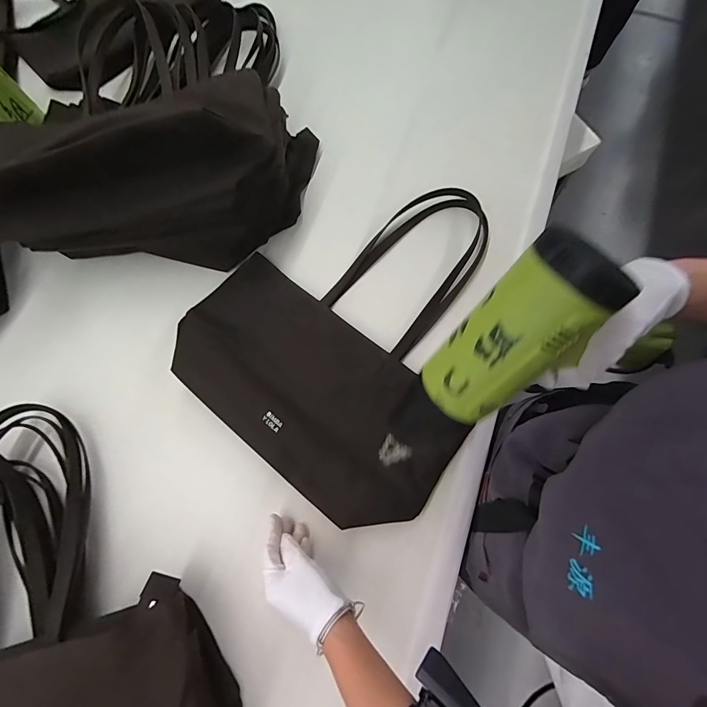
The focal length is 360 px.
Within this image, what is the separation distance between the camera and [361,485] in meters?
0.447

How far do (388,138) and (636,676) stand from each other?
149.2cm

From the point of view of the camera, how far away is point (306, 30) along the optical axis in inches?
49.58

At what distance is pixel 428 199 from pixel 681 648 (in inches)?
21.65

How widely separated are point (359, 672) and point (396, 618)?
9.9cm

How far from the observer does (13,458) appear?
0.473 meters

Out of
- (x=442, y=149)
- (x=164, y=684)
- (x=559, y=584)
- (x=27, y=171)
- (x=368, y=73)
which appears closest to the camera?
(x=559, y=584)

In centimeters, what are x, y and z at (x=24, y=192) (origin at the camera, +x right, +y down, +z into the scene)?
(-39.2, -19.1, 42.4)

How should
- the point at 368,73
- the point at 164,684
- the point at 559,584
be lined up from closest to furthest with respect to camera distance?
the point at 559,584
the point at 164,684
the point at 368,73

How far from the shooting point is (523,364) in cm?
25.0

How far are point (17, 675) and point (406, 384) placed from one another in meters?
0.515

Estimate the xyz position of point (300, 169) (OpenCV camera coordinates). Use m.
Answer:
(-0.086, -0.299, 0.577)

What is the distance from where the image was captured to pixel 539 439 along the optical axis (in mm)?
391

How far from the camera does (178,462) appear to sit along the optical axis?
0.476 meters

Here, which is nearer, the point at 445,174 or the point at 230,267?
the point at 230,267

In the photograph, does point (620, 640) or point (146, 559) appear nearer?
point (620, 640)

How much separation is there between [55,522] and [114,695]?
0.229m

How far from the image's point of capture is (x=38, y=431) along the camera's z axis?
1.562 ft

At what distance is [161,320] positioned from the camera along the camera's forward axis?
0.524m

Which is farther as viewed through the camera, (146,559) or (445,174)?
(445,174)

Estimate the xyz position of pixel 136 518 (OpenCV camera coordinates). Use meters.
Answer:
(-0.273, 0.208, 0.448)

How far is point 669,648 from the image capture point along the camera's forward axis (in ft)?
0.526

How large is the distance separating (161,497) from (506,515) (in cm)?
41.9
